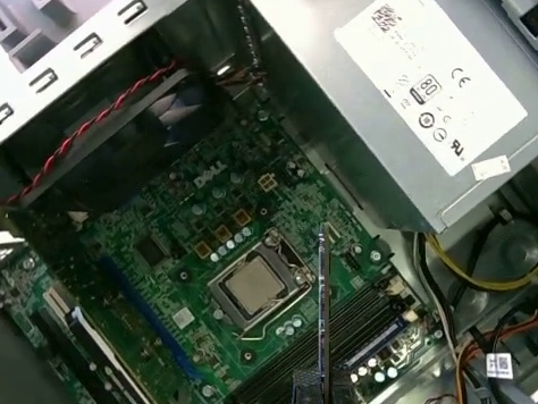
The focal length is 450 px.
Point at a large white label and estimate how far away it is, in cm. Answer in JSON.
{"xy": [403, 40], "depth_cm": 18.9}
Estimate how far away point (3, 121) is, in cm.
17.3
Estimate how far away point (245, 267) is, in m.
0.324
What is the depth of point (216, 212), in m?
0.330
